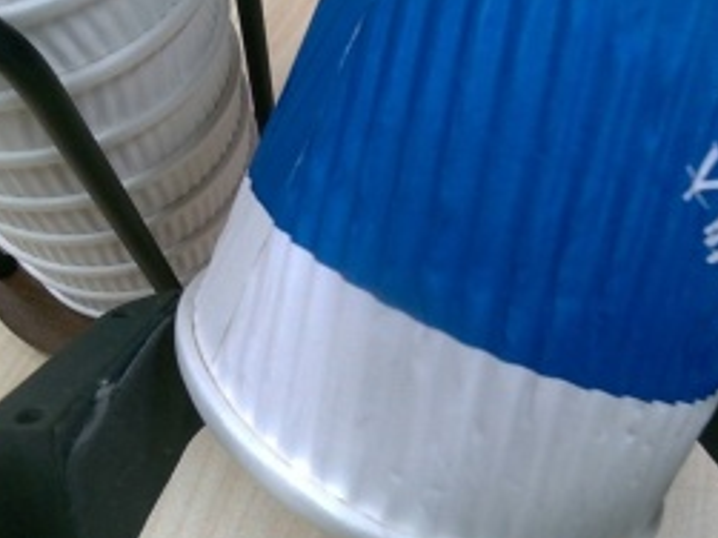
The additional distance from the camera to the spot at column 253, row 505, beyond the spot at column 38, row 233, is 0.03 meters.
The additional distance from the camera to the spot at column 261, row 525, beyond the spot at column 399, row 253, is 0.11 meters.
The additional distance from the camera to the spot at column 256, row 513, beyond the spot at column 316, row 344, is 0.11 meters.
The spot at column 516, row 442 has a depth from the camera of 0.07 meters.
